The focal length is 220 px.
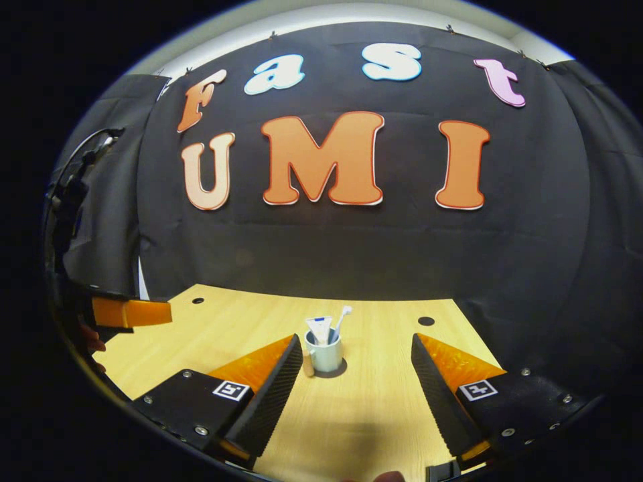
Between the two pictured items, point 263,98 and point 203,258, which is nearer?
point 263,98

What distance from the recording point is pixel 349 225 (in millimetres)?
639

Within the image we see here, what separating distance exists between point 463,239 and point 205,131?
1015 mm

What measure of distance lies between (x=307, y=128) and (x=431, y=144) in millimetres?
358

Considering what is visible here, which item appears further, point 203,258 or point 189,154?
point 203,258

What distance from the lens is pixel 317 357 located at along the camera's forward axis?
0.390 meters

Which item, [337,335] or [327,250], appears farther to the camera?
[327,250]

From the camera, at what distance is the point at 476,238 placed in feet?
1.814

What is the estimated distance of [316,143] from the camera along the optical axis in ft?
1.834

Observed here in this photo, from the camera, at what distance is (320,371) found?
0.405 metres

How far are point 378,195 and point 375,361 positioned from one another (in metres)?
0.504

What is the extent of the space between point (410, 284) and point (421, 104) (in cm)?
66.6

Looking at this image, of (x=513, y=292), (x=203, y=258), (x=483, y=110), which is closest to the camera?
(x=483, y=110)

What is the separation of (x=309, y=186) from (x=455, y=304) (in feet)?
2.229

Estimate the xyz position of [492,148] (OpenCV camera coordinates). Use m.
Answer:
(0.498, -0.331, 0.433)

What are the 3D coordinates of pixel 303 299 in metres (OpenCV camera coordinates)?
(-0.074, 0.248, 0.779)

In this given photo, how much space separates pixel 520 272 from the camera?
52.3cm

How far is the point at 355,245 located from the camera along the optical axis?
660 millimetres

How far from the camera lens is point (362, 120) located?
0.506 m

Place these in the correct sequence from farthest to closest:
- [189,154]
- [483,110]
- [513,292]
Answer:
[189,154]
[513,292]
[483,110]

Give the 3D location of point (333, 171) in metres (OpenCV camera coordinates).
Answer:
(0.028, -0.226, 0.581)

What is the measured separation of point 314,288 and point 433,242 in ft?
1.479

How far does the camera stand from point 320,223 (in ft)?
2.155
